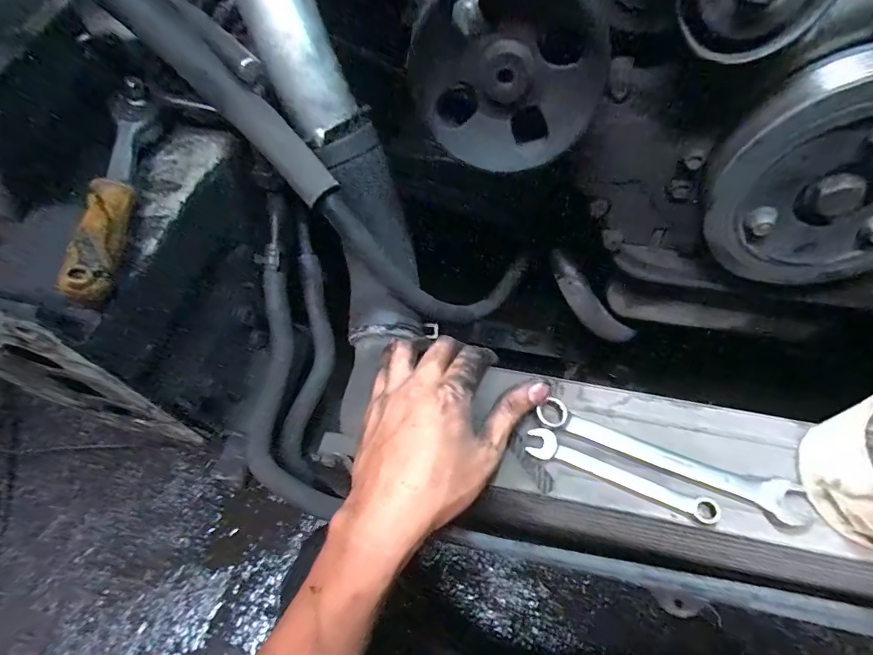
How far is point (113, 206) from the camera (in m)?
0.274
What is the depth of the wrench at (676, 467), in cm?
30.9
